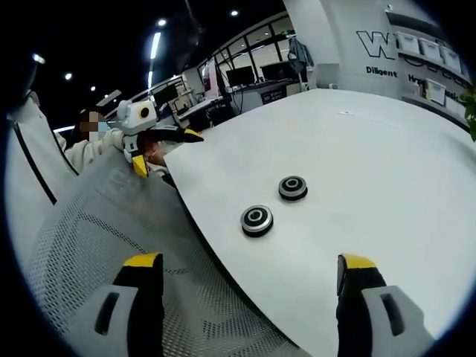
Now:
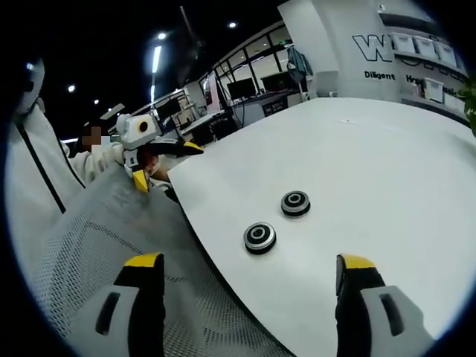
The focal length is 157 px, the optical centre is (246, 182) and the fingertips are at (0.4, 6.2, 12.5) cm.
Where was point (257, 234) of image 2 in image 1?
[254, 217]
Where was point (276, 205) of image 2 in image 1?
[273, 189]
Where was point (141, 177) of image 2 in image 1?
[141, 162]
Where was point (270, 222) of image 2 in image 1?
[267, 204]
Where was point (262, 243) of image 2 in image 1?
[259, 226]
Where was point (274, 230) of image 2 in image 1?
[271, 213]
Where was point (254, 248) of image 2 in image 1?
[251, 230]
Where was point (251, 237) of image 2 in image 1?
[248, 219]
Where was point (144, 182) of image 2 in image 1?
[144, 168]
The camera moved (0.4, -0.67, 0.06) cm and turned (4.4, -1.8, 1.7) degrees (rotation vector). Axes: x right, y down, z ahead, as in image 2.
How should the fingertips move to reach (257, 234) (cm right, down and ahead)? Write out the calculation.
Match in image 1: (254, 217)
Lens distortion: small
Corrected for the turn = (254, 217) rotated by (-4.4, 1.8, -1.7) degrees = (260, 230)
Disparity in y = 230 - 234 = -4 px, too small to triangulate
Depth by eye ≈ 19.4 cm
Right of the camera ≈ 1.5 cm
Down from the camera ≈ 6.7 cm
From the fingertips = (right, down, depth) - fingertips = (1.5, 6.7, 19.4) - (0.4, 6.2, 12.5) = (1.1, 0.5, 6.9) cm
Between the fingers? no
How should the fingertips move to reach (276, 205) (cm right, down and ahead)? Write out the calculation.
Match in image 1: (273, 189)
Lens distortion: small
Corrected for the turn = (273, 189) rotated by (-4.4, 1.8, -1.7) degrees = (279, 200)
Disparity in y = 200 - 205 = -5 px, too small to triangulate
Depth by eye ≈ 25.3 cm
Right of the camera ≈ 5.0 cm
Down from the camera ≈ 3.8 cm
From the fingertips = (right, down, depth) - fingertips = (5.0, 3.8, 25.3) - (0.4, 6.2, 12.5) = (4.6, -2.4, 12.8) cm
Between the fingers? no
